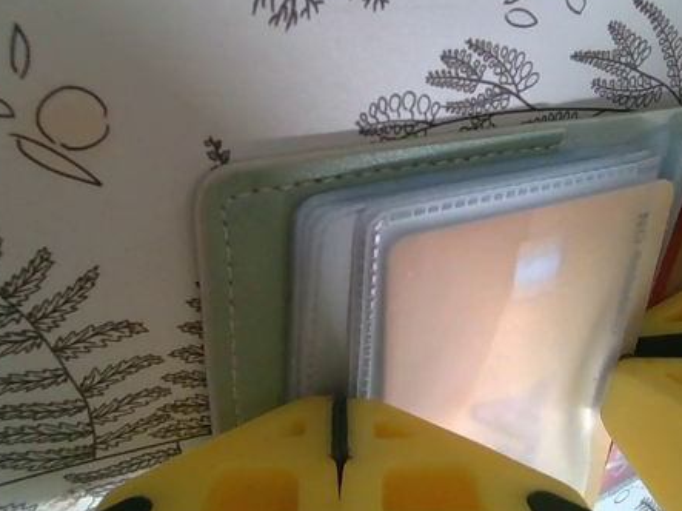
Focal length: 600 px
Would turning the camera left reduce the error in centring the pale orange card seen at (x=507, y=316)?

no

If the pale orange card seen at (x=507, y=316) had to be moved to sit on the centre marker, should it go left or right?

left

